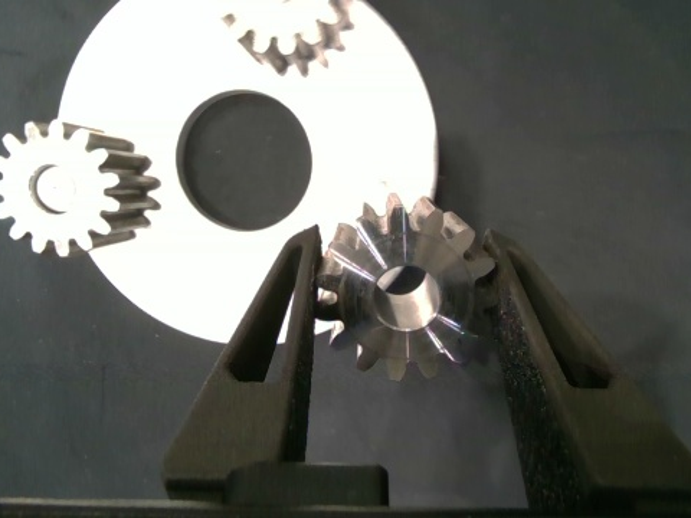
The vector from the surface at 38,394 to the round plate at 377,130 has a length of 174 mm.
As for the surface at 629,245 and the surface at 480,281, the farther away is the surface at 629,245.
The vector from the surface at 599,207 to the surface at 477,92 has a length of 65 mm.
